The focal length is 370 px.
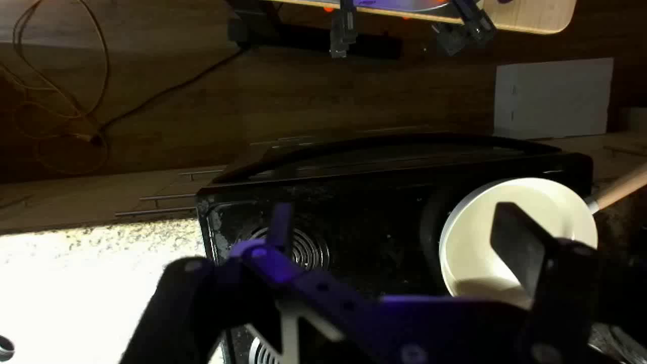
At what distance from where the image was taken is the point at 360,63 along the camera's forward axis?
147.6 centimetres

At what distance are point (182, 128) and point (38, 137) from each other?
0.58 metres

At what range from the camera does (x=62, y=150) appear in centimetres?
152.5

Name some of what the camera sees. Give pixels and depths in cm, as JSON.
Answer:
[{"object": "cream pan", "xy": [477, 236], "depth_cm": 71.5}]

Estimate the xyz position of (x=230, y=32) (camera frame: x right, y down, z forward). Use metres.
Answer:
(-0.354, -0.559, 1.377)

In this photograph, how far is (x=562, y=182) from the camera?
69.1 cm

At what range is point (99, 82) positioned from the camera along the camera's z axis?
1.46 metres

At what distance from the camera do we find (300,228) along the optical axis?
71.0 cm

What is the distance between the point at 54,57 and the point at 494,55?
1722 millimetres

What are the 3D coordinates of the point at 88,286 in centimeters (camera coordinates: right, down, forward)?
(-50.0, 22.0, 78.0)

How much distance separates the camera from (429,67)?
1.49 metres

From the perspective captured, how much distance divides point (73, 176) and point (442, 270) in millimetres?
1546

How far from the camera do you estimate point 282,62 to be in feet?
4.80

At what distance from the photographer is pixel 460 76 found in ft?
4.92

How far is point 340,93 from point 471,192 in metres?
0.92

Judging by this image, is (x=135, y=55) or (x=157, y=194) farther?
(x=135, y=55)

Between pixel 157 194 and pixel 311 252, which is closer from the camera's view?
pixel 311 252

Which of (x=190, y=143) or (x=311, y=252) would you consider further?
(x=190, y=143)
